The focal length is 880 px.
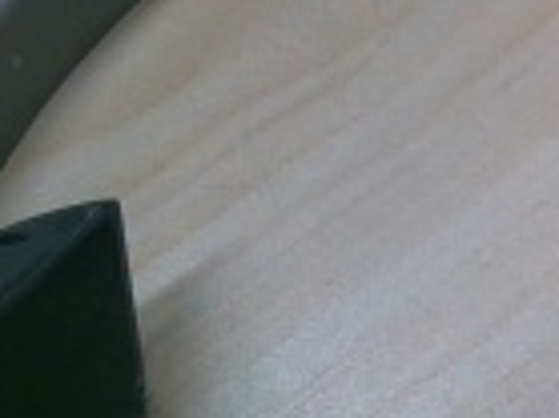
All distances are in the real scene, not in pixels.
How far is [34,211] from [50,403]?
0.043m

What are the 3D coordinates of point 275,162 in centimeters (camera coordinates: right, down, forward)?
(0.0, -0.6, 11.2)

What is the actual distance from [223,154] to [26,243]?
0.123 ft

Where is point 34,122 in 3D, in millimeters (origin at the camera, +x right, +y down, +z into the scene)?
(-30, -11, 121)

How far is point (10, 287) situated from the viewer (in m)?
0.074

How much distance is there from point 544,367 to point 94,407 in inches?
1.84

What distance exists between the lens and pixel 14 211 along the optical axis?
0.117 metres

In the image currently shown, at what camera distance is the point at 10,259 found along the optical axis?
7.9cm

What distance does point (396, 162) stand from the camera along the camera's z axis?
109 mm

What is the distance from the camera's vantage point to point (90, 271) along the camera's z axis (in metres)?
0.083

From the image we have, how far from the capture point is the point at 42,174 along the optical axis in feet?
0.387

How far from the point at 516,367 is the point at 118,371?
0.042 metres

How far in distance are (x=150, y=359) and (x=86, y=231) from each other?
0.027 m

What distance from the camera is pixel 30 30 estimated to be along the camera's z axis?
116 mm

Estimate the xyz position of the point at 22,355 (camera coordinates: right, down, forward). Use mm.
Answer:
(-19, 11, 74)

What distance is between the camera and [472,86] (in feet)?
0.367

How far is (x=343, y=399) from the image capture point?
9.8cm
